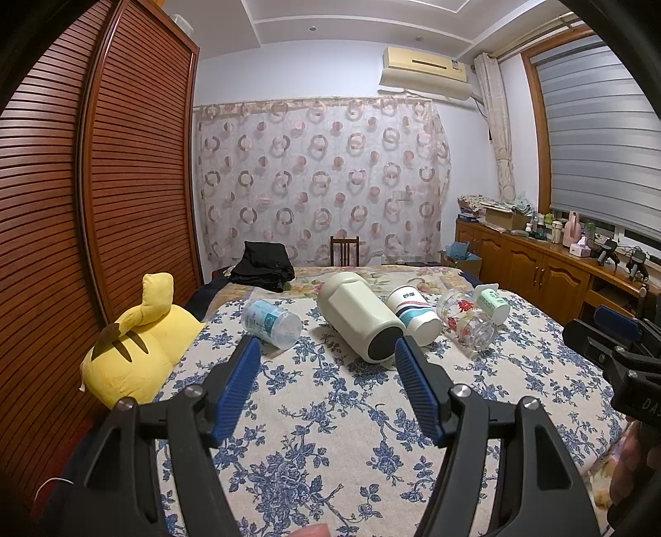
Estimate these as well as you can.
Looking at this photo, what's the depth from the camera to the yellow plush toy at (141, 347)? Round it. ~47 centimetres
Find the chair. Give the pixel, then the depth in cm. (344, 250), 220 centimetres
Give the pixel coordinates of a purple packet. not in this picture
